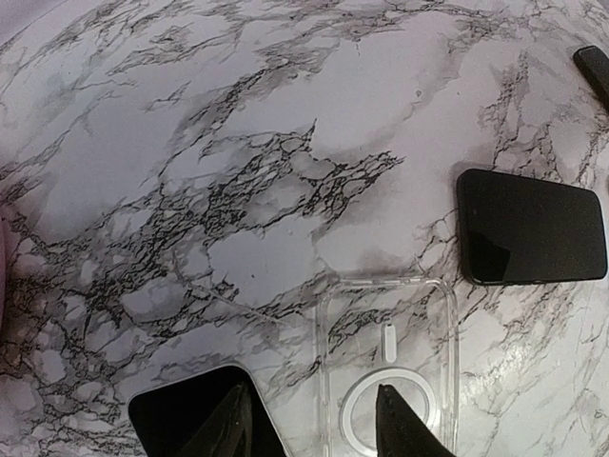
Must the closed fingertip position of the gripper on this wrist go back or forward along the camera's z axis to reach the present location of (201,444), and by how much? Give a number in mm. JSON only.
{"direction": "back", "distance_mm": 32}

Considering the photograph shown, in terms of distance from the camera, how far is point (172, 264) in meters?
0.165

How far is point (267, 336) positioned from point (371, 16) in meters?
0.243

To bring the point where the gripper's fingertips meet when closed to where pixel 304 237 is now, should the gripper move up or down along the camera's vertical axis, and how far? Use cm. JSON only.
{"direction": "up", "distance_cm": 5.2}

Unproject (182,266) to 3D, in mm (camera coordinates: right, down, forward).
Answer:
(-70, 17, 165)

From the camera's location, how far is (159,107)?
0.184 meters

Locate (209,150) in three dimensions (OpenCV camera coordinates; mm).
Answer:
(-60, -50, 180)

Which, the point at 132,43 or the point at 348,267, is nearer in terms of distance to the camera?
the point at 348,267

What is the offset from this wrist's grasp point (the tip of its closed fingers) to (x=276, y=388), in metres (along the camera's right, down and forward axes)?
(-0.019, 0.028, 0.062)

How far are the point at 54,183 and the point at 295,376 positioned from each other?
199 mm

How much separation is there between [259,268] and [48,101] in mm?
221

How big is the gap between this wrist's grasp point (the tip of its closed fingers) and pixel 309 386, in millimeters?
69

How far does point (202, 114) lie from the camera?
0.184 metres

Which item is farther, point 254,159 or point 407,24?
point 407,24

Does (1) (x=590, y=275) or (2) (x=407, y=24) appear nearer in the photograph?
(1) (x=590, y=275)

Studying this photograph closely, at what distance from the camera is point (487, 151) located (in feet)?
0.634

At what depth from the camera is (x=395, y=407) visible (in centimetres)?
7.6

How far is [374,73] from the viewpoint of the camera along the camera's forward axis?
199 mm

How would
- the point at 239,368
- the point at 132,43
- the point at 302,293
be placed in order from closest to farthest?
the point at 239,368 → the point at 302,293 → the point at 132,43

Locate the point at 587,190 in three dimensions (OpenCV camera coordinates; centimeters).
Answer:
(21.8, -3.5, 18.7)

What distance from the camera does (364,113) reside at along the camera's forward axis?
0.191 metres

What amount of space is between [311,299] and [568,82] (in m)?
0.319

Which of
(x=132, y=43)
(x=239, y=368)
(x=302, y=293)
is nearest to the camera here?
(x=239, y=368)

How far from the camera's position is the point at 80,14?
20.2 centimetres

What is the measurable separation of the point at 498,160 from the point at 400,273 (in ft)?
0.363

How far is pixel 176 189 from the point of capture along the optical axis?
17.4 centimetres

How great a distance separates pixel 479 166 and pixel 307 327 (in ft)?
0.490
